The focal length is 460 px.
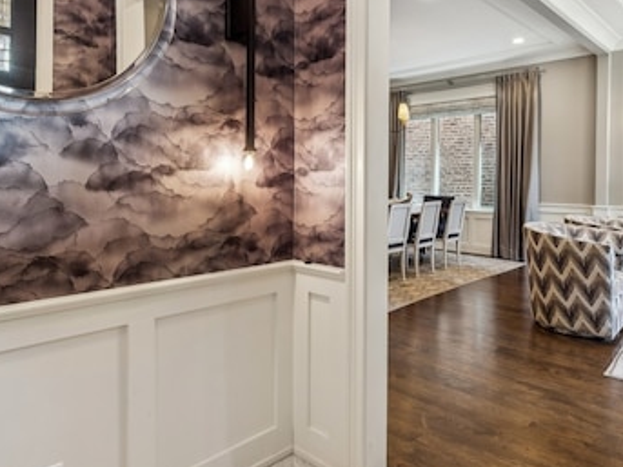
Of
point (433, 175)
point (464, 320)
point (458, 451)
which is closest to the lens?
point (458, 451)

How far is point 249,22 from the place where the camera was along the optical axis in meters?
1.76

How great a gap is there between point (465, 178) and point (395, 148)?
52.1 inches

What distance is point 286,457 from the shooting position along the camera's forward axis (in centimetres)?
215

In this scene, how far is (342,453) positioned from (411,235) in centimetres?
440

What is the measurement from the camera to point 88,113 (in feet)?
4.69

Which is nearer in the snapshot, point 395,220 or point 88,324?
point 88,324

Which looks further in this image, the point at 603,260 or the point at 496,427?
the point at 603,260

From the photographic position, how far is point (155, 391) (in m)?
1.69

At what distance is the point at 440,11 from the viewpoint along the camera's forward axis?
488 cm

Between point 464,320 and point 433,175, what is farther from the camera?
point 433,175

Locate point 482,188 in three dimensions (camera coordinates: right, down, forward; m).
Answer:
(2.77, -0.77, 7.32)

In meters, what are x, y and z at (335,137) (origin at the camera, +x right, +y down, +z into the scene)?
(0.10, -0.40, 1.84)

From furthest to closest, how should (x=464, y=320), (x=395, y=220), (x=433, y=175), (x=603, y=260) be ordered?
1. (x=433, y=175)
2. (x=395, y=220)
3. (x=464, y=320)
4. (x=603, y=260)

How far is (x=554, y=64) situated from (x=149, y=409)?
6809 mm

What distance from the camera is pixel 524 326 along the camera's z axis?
12.8 ft

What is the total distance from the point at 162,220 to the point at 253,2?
936 millimetres

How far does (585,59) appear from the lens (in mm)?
6000

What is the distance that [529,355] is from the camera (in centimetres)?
330

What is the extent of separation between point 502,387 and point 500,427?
1.53ft

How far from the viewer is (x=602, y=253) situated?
3348 millimetres

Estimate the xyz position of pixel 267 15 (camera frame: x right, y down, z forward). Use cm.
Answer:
(-18, -92, 185)

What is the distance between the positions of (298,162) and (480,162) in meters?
6.05
